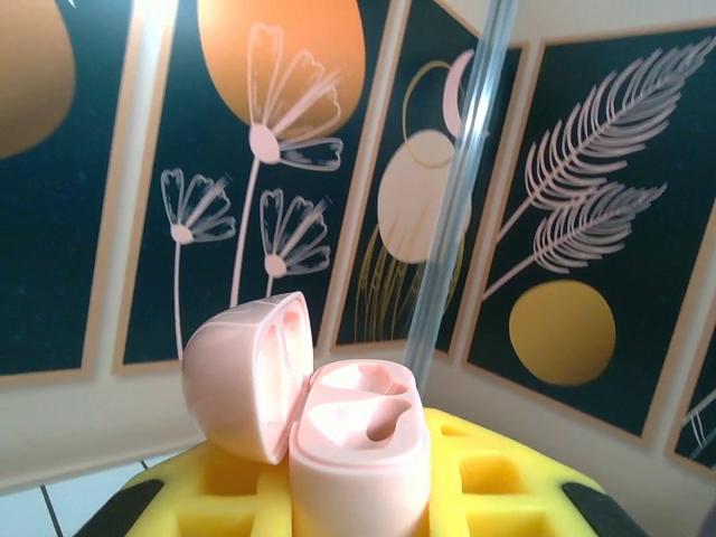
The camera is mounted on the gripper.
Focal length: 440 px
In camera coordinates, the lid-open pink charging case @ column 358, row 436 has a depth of 6.9cm.
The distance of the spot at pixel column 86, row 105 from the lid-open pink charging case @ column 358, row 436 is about 49.5cm.
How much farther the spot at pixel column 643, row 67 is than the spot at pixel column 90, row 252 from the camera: 21.4cm.
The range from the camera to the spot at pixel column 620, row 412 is 68.4cm.
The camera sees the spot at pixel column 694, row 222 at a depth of 63.2cm.
